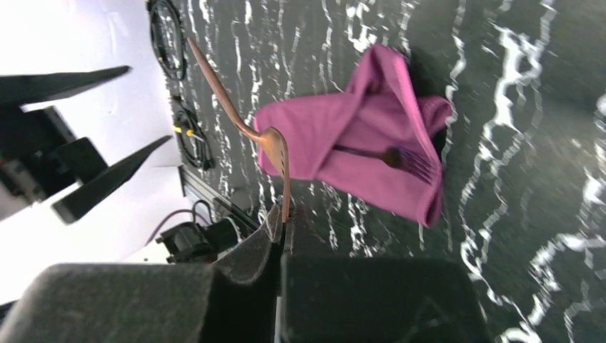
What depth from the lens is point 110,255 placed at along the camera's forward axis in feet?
2.555

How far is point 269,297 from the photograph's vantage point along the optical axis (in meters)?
0.075

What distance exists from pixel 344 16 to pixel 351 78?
0.057 m

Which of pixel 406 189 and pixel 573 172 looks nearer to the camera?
pixel 573 172

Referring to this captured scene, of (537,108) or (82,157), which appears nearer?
(537,108)

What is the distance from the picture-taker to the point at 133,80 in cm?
68.2

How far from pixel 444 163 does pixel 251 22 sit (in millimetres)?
303

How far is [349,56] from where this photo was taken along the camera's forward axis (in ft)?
0.987

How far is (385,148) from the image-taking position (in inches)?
11.49

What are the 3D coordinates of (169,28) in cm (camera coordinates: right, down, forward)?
(-26.2, -28.6, 60.0)

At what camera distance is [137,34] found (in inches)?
25.85

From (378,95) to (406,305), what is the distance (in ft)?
0.810

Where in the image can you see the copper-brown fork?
(235,118)

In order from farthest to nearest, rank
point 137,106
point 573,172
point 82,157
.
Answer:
point 137,106, point 82,157, point 573,172

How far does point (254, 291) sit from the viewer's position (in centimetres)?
5.4

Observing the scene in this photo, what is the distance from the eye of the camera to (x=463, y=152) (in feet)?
0.808

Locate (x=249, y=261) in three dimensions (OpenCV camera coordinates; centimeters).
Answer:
(-1.4, 2.2, 7.9)

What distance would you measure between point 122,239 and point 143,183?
15.8cm
